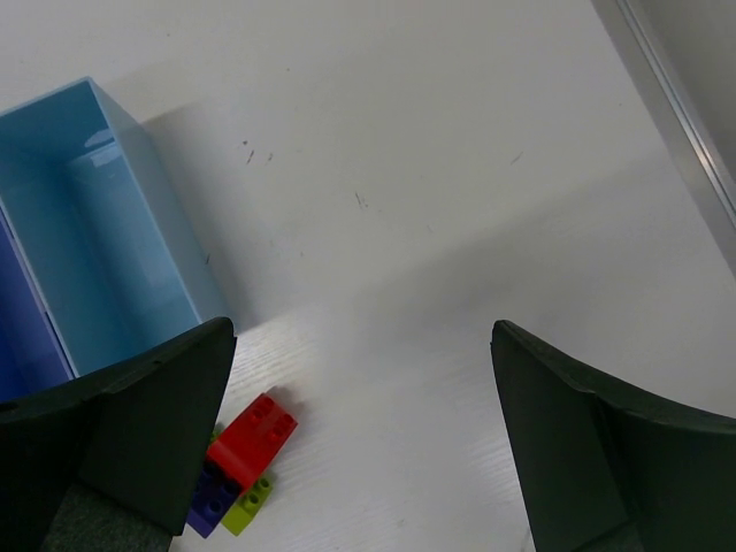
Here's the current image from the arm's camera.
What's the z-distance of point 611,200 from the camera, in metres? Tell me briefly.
The range from the camera to point 611,200 is 0.338 m.
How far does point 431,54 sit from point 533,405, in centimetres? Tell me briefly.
The estimated distance from point 431,54 to point 533,405 is 30.8 cm.
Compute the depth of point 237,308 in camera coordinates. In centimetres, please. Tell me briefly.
The z-distance from the camera to point 237,308 is 31.8 cm.
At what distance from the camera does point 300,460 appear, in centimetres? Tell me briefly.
From the lens, point 300,460 is about 31.0 cm away.
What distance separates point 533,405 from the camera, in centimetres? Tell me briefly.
Point 533,405 appears at a camera distance of 11.0 cm.
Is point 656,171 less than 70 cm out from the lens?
yes
